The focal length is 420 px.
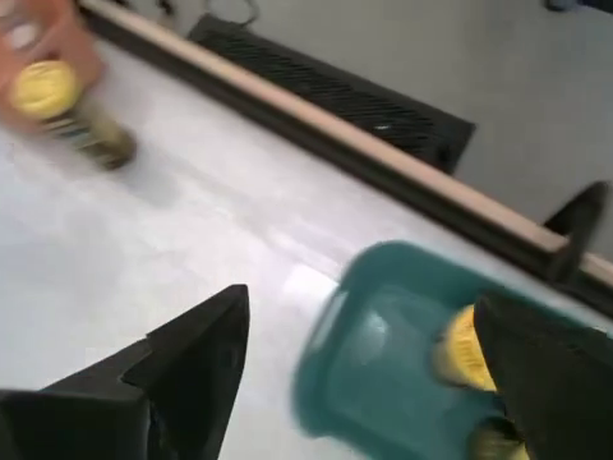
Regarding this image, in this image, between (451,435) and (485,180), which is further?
(485,180)

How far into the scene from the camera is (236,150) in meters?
0.424

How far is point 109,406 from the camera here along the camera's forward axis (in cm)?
5.0

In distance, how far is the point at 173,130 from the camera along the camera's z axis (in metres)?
0.442

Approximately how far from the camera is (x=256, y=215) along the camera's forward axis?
0.397m

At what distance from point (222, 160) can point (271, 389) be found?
0.738ft

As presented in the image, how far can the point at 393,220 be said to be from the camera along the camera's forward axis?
37.6 cm

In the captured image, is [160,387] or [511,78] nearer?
[160,387]

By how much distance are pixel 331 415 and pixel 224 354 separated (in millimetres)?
270

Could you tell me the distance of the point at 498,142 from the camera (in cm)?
128.3

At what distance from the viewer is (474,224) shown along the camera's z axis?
13.99 inches

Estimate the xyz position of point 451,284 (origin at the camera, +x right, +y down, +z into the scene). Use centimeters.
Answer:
(11.1, 4.1, 30.7)

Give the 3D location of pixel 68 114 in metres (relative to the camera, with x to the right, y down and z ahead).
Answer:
(-0.197, -0.096, 0.349)

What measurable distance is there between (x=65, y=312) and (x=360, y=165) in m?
0.309

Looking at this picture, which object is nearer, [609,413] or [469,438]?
[609,413]

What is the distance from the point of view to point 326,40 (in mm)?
1521

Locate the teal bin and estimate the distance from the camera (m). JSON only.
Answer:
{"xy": [385, 332], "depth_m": 0.343}

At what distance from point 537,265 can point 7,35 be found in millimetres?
564
